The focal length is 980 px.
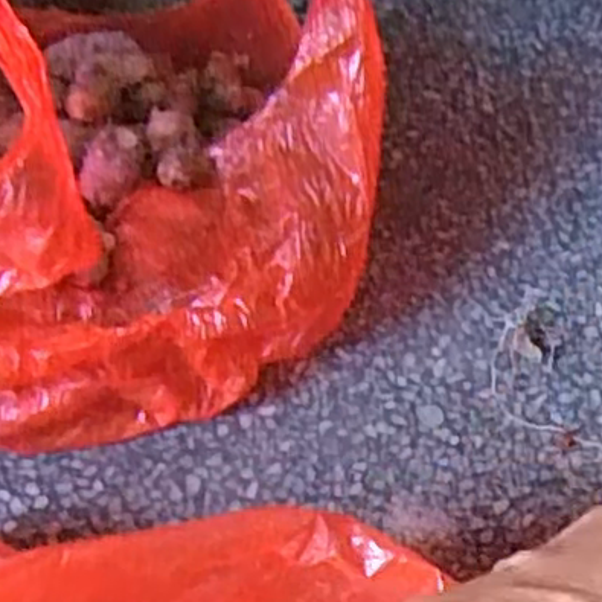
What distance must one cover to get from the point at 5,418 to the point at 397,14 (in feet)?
0.971

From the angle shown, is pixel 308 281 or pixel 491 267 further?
pixel 491 267

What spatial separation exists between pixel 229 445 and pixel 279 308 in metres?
0.063

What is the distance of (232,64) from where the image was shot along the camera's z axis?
46.9 cm

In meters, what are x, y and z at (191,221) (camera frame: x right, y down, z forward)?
(-0.043, -0.031, 0.387)

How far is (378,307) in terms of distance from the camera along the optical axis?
0.433 meters

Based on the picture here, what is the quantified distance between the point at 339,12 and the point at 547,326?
0.162 meters

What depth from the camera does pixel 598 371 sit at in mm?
423

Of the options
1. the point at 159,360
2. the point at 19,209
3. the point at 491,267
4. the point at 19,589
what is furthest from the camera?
the point at 491,267

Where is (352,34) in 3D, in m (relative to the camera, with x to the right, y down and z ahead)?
(0.019, -0.098, 0.369)

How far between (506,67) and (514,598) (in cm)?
39.8

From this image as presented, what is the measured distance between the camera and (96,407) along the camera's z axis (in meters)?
0.379

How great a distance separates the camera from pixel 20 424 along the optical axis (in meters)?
0.373

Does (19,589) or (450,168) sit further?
(450,168)

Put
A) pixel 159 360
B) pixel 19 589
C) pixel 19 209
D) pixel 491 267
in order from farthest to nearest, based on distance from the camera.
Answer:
pixel 491 267 > pixel 159 360 > pixel 19 209 > pixel 19 589

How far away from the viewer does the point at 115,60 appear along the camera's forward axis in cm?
41.3

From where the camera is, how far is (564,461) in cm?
40.1

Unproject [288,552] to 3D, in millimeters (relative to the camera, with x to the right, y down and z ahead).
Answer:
(-4, 72, 279)

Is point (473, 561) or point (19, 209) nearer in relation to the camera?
point (19, 209)

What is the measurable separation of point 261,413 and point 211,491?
0.129 ft

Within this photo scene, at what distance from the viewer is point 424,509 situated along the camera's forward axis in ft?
1.264

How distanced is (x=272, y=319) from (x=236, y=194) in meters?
0.053

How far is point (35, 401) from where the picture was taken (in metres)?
0.369
